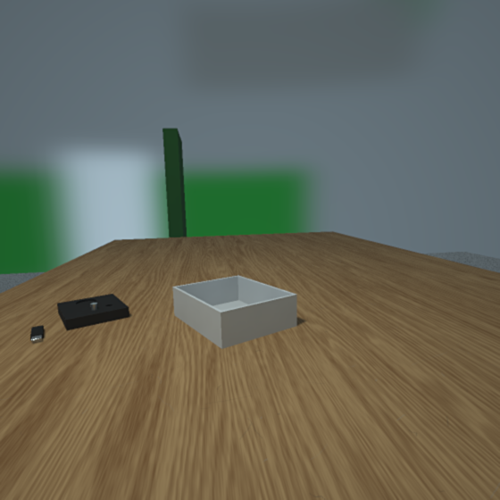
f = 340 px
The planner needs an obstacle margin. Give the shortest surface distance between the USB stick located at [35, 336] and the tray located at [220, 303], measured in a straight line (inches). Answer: about 7.3 in
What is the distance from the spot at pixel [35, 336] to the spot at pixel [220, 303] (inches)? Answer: about 11.1 in
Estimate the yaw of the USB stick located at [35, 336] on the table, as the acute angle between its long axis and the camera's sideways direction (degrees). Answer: about 60 degrees
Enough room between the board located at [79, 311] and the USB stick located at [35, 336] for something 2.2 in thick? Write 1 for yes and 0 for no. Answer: 0
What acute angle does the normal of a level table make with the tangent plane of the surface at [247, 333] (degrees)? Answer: about 0 degrees
